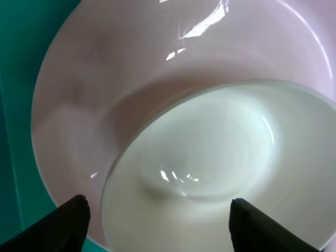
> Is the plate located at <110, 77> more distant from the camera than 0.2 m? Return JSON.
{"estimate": false}
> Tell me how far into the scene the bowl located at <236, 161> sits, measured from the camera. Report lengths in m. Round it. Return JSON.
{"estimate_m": 0.15}
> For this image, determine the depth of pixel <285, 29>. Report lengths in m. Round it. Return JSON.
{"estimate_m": 0.12}
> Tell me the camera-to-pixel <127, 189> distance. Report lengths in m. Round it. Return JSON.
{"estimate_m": 0.14}
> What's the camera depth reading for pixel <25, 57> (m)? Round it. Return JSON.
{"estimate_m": 0.12}
